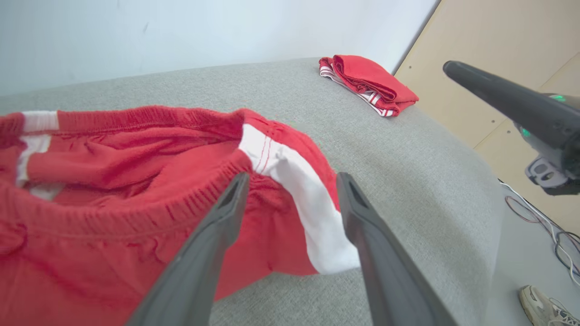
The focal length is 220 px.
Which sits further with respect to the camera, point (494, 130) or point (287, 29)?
point (494, 130)

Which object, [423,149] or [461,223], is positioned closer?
[461,223]

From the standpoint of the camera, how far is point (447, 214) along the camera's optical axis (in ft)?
0.826

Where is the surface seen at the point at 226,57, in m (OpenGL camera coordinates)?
(-0.137, 0.214, -0.476)

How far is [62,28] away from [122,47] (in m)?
0.074

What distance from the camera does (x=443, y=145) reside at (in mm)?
363

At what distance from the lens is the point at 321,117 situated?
32.9cm

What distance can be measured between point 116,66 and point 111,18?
0.072 m

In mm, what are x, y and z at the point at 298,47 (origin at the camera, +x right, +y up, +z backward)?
(24, 303, -612)

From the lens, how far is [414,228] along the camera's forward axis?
0.223m

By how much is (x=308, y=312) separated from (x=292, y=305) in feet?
0.039

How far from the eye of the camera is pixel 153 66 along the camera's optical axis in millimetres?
386

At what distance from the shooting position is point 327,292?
0.513 ft

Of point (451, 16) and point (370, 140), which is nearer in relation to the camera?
point (370, 140)

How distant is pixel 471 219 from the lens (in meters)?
0.256

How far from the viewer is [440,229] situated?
0.231 m

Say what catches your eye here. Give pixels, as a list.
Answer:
- pale shoe (543, 308)

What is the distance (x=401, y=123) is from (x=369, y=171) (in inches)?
6.57
